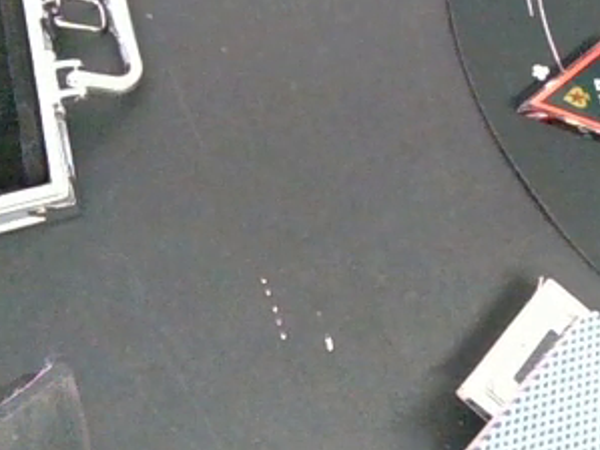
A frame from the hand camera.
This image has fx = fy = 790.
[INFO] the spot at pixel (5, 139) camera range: 37.7 centimeters
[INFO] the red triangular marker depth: 38.5 centimeters
